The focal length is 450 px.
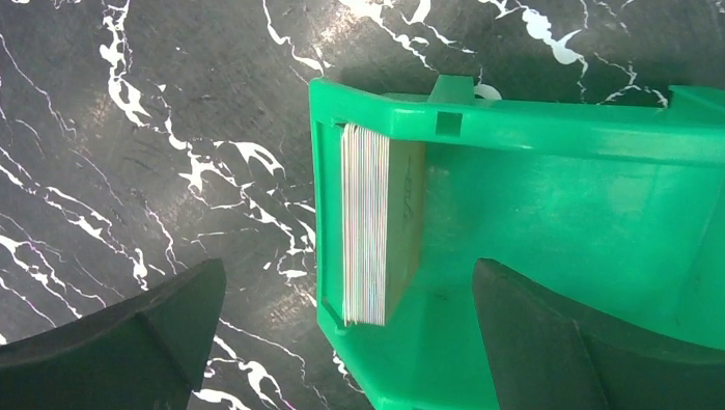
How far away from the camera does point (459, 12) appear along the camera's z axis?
0.19m

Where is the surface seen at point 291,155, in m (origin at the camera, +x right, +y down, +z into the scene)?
(-0.035, -0.025, 0.225)

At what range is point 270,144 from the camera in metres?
0.23

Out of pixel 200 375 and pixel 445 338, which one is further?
pixel 445 338

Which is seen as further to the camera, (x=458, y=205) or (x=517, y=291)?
(x=458, y=205)

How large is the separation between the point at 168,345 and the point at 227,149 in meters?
0.14

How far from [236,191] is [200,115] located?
0.141ft

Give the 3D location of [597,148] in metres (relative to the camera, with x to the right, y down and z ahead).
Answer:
(0.063, -0.015, 0.121)

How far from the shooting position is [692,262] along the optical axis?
0.20 metres

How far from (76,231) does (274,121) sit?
6.10 inches

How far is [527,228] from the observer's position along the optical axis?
0.704ft

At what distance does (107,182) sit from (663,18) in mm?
279

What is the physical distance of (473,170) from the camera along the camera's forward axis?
209mm

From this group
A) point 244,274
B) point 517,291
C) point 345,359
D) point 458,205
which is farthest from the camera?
point 244,274

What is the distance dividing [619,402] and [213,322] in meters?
0.11

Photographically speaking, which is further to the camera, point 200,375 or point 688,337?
point 688,337

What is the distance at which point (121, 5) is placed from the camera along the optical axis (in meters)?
0.21

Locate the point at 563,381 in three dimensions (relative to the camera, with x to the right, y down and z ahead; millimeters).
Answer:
(39, 34, 86)

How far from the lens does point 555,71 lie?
0.19m

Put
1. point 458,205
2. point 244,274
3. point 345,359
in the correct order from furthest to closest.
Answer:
point 244,274 → point 458,205 → point 345,359

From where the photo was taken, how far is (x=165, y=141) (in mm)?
235

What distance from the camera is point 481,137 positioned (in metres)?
0.13

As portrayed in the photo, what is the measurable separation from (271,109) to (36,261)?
0.20 meters
